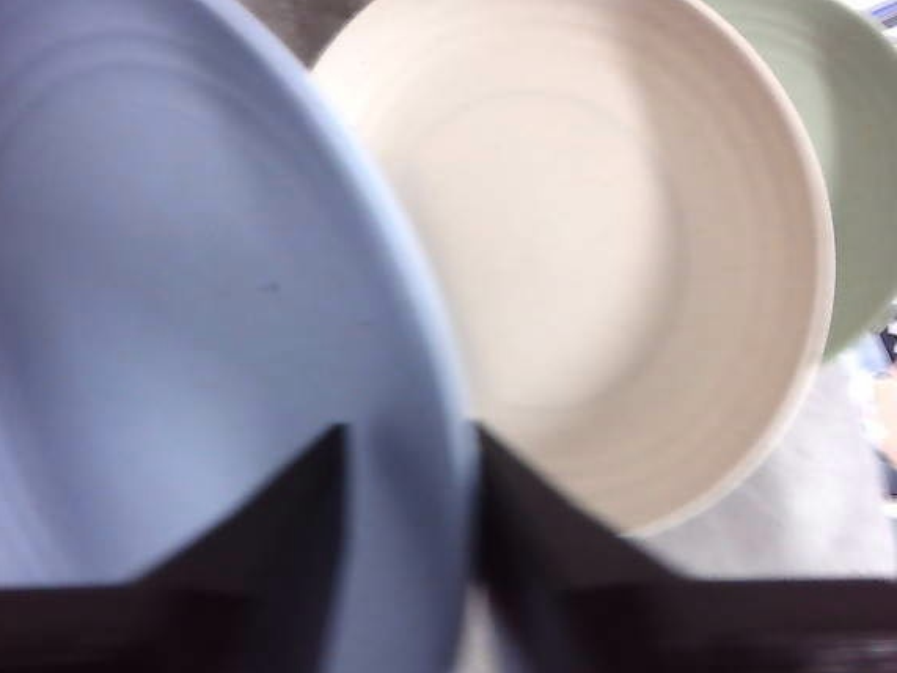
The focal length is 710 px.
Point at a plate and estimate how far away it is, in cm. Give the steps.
Location: (599, 159)
Opposite edges: (445, 295), (802, 127)
Size in the image = sqrt((802 - 445)^2 + (295 - 127)^2) = 395 px
Real size ≈ 12.8 cm
Distance from the camera = focal length * real size / size in the image = 710 * 12.8 / 395 = 23.0 cm
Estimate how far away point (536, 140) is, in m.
0.25
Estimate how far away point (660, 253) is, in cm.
24.0
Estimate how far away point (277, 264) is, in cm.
14.3
